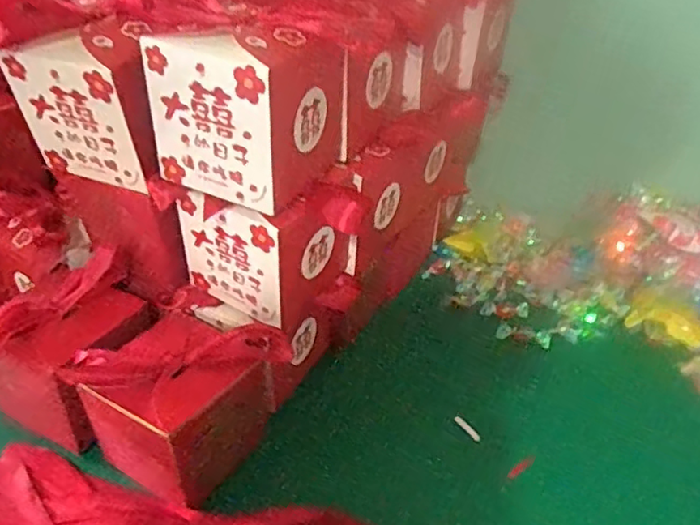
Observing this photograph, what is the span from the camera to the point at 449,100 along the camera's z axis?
1.670 ft

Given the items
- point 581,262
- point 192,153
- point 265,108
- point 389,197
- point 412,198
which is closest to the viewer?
point 265,108

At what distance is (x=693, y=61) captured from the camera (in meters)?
0.621

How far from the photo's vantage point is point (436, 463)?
51.4 centimetres

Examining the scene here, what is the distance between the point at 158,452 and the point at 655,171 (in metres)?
0.555

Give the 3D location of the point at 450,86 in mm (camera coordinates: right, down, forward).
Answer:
(80, -142, 504)

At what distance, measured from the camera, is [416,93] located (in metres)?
0.463

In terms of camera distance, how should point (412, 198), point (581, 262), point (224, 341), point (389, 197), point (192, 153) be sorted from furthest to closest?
point (581, 262)
point (412, 198)
point (389, 197)
point (224, 341)
point (192, 153)

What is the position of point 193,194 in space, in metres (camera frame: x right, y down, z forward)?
(-0.096, -0.042, 0.385)

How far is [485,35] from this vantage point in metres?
0.510

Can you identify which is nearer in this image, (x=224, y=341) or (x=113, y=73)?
(x=113, y=73)

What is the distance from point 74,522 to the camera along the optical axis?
38.7 centimetres

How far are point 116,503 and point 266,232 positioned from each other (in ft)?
0.654

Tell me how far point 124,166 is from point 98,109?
4.1cm

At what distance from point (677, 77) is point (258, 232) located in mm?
496

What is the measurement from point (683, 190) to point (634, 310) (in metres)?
0.179

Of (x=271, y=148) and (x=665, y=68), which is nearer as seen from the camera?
(x=271, y=148)

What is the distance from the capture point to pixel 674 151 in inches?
25.45

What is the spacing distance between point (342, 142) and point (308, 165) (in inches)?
1.70

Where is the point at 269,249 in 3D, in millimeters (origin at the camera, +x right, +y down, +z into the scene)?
(-48, -8, 372)

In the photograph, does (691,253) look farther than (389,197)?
Yes

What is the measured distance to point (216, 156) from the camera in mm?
350

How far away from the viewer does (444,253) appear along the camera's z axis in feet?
2.057
